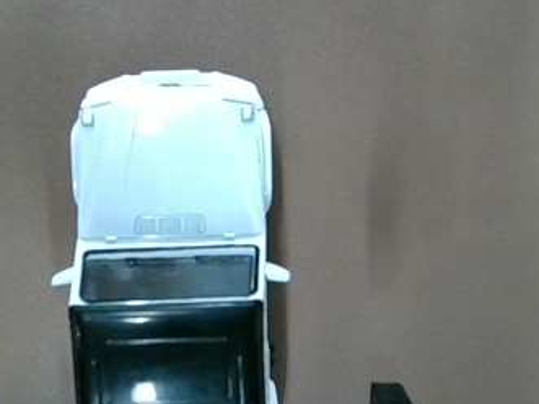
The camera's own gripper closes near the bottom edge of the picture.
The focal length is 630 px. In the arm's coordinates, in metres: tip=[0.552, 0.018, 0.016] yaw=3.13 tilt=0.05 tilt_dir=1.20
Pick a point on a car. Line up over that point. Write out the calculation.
Car: pixel (168, 279)
Spot straight below the gripper: (186, 398)
Gap right in the image ≈ -0.001 m
Gap up in the image ≈ 0.037 m
Image right, in the arm's axes = (cos(yaw), sin(yaw)) = (cos(3.13), sin(3.13)) = (-1.000, 0.012)
Image up, in the arm's axes = (-sin(yaw), cos(yaw)) = (-0.012, -1.000)
Move = gap right * image right + gap up * image up = -0.001 * (-1.000, 0.012) + 0.037 * (-0.012, -1.000) = (0.001, -0.037) m
Goal = tip + move = (0.552, 0.018) + (0.001, -0.037) = (0.553, -0.019) m
Length of the move = sqrt(0.001^2 + (-0.037)^2) = 0.037 m
Lined up to begin with (within 0.02 m)? 0.037 >= 0.02, so no
